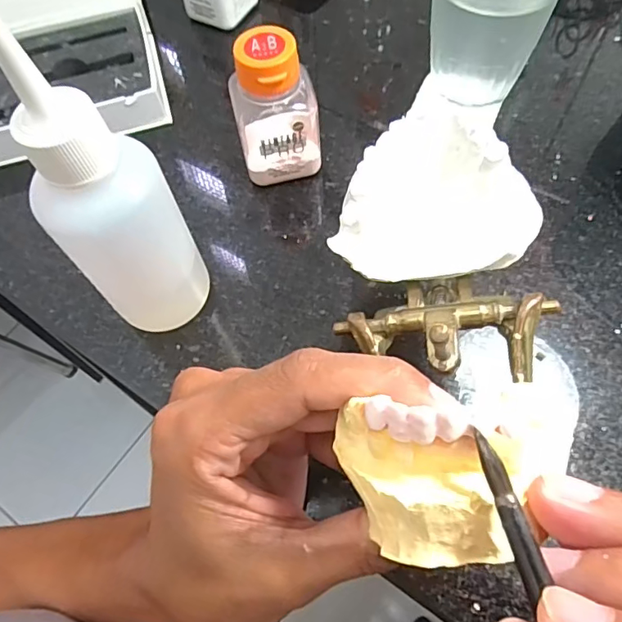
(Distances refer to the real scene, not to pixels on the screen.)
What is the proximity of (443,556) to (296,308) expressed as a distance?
156 mm

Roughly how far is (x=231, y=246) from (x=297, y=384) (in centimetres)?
15.2

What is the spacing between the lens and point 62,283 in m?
0.269

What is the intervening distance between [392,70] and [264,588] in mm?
299

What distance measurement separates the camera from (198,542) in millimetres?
155

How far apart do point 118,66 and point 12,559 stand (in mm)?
274

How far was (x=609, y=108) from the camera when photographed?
299 mm

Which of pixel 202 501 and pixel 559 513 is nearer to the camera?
pixel 559 513

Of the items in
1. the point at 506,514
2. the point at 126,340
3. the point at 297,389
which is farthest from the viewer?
the point at 126,340

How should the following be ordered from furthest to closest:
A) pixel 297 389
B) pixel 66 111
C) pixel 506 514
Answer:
pixel 66 111, pixel 297 389, pixel 506 514

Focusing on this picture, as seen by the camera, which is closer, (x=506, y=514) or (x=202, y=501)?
(x=506, y=514)

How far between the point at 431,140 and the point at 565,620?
15.9cm

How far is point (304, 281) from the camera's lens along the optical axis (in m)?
0.261

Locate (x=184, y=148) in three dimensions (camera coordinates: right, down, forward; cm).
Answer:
(-7.6, -9.7, 30.7)

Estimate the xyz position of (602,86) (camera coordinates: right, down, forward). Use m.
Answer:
(0.175, -0.135, 0.307)

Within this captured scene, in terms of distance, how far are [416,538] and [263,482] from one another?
0.089 metres

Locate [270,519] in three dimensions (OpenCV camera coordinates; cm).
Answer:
(-1.3, 6.4, 15.8)

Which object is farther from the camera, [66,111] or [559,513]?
[66,111]

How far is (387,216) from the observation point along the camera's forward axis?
0.638 feet

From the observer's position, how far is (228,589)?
158 millimetres

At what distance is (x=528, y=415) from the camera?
0.126m

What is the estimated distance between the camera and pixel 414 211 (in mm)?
194

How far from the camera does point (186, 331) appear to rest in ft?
0.825
